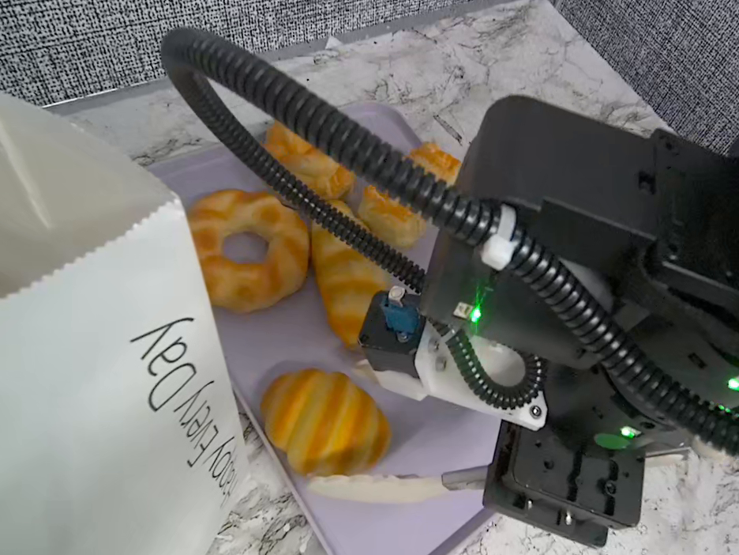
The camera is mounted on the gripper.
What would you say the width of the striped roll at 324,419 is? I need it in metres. ~0.07 m.
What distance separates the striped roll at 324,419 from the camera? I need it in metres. ~0.36 m.
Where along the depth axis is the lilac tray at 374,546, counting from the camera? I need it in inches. ~14 in.
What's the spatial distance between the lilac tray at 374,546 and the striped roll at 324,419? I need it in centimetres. ~9 cm.
